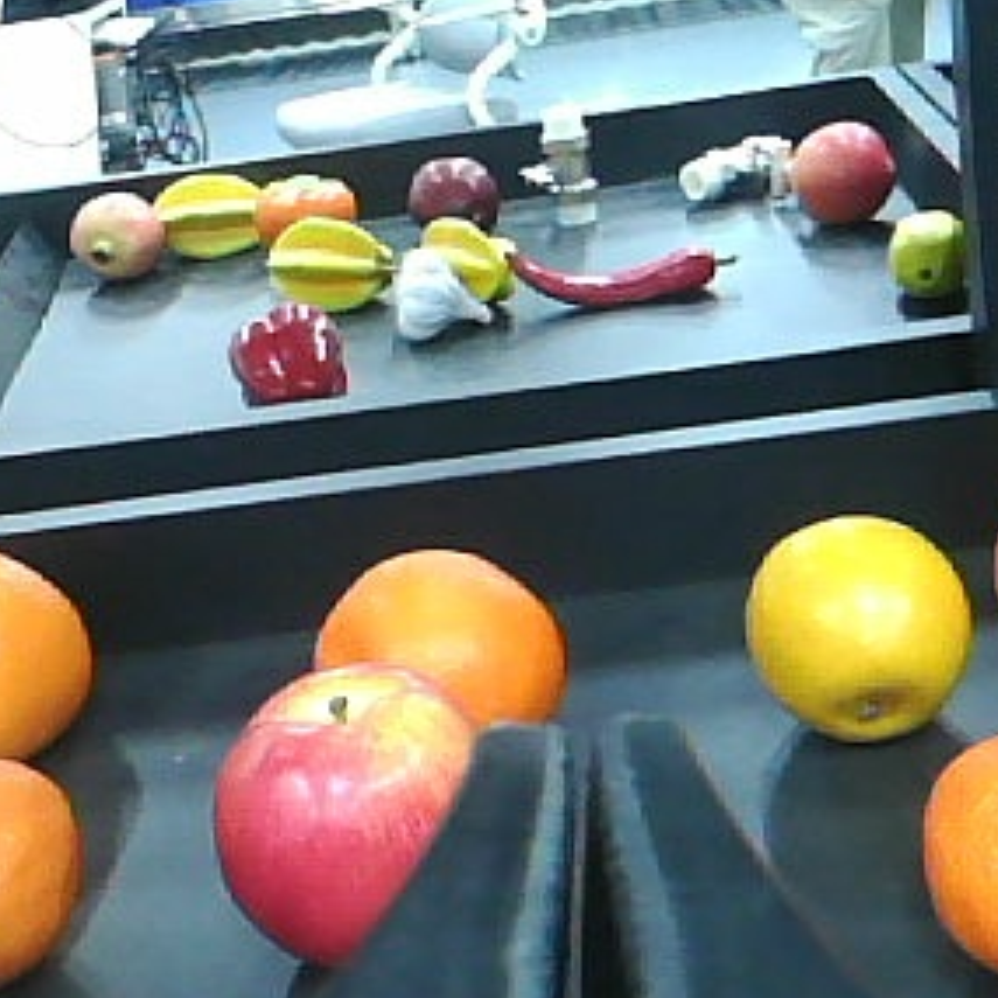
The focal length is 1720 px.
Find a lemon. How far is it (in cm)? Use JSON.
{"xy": [859, 611], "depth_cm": 63.7}
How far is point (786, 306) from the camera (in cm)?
119.8
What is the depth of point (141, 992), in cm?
58.6
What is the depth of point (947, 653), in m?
0.64
